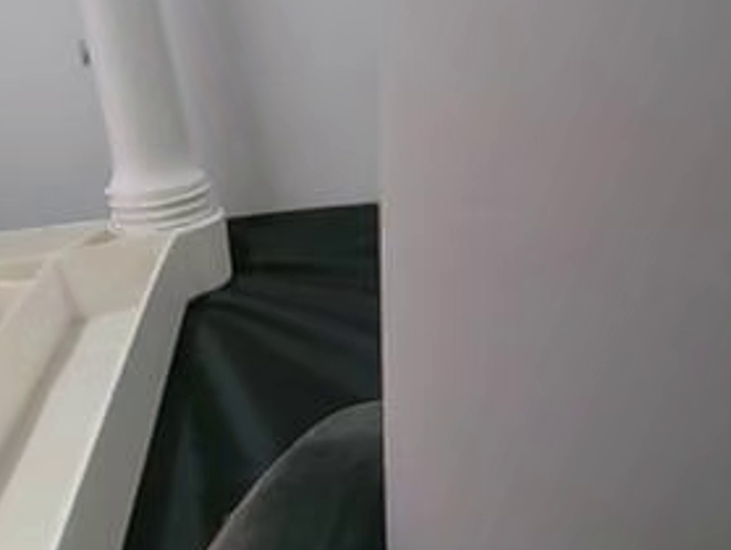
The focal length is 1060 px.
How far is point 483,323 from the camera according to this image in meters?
0.055

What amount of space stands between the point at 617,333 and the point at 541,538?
1.2cm

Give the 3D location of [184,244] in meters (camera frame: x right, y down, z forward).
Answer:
(-0.091, -0.015, 0.567)

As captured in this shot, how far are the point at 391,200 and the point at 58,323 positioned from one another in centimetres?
45.5

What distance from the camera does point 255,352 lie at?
18.87 inches

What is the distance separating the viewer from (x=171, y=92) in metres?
0.587

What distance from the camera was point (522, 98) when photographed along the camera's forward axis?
5.3cm

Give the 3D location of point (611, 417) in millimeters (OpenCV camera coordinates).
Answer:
(12, 7, 52)

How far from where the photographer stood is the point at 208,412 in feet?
1.370

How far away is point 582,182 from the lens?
52mm

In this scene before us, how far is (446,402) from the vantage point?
5.7 centimetres

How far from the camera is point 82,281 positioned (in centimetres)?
53.2

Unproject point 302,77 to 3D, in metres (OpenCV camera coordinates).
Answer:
(-0.033, -0.108, 0.605)

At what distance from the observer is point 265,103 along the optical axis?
1.990ft

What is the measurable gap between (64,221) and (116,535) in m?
0.321
